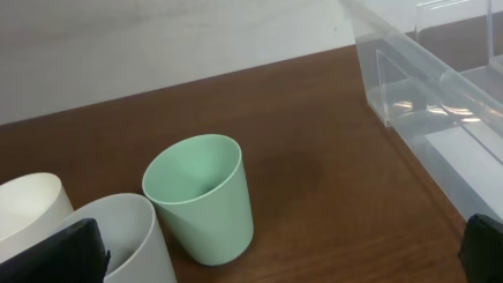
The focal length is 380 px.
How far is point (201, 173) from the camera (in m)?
0.326
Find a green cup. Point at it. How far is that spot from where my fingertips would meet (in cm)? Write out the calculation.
Where the fingertips would meet: pixel (284, 238), depth ≈ 9.5 cm
Green cup: pixel (195, 185), depth ≈ 32.7 cm
Ahead = object depth − fingertip depth = 32.7 − 9.5 = 23.2 cm
Right of the fingertips ≈ -8.0 cm
Down from the fingertips ≈ 3.6 cm
Straight-line distance = √(ahead² + right² + down²) = √(23.2² + (-8.0)² + 3.6²) = 24.8 cm
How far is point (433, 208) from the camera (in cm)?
31.2
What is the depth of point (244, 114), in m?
0.502
